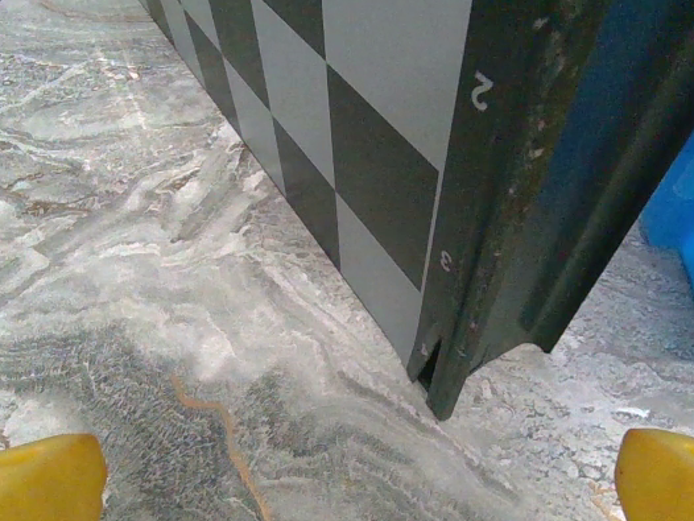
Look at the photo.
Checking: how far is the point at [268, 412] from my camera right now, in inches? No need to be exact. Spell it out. Six inches.
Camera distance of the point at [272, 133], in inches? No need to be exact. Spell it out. Seven inches.
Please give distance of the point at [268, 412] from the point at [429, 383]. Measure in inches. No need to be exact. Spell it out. Two inches.
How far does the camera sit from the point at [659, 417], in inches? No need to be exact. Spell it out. Six inches.
